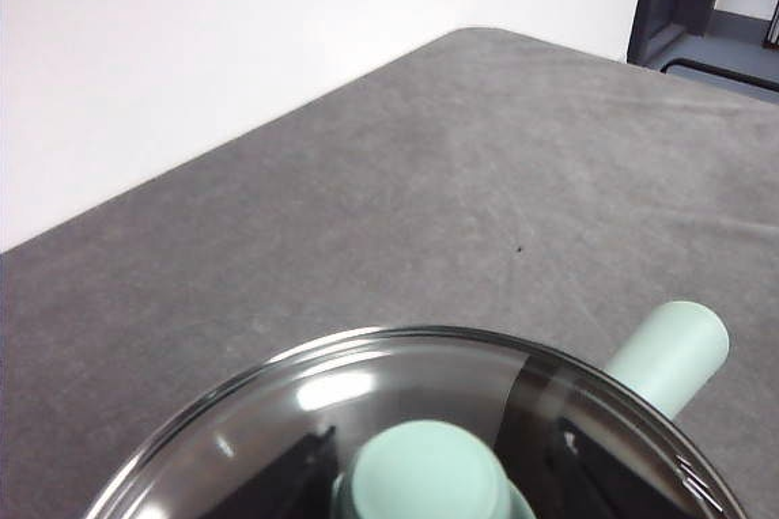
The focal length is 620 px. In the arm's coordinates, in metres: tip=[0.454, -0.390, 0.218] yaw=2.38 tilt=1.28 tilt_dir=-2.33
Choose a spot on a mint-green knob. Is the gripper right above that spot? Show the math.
Mint-green knob: at (423, 488)
Spot straight below the gripper: (448, 440)
Gap right in the picture ≈ -0.005 m
Gap up in the picture ≈ -0.014 m
Picture right, in the arm's axes = (cos(yaw), sin(yaw)) = (cos(2.38), sin(2.38)) = (-0.724, 0.690)
Picture up, in the arm's axes = (-sin(yaw), cos(yaw)) = (-0.690, -0.724)
Move = gap right × picture right + gap up × picture up = -0.005 × (-0.724, 0.690) + (-0.014) × (-0.690, -0.724) = (0.013, 0.007) m
Target = tip + move = (0.454, -0.390) + (0.013, 0.007) = (0.467, -0.383) m
Length of the move = √(0.013² + 0.007²) = 0.015 m
Lined up (within 0.02 m)? 0.015 < 0.02, so yes
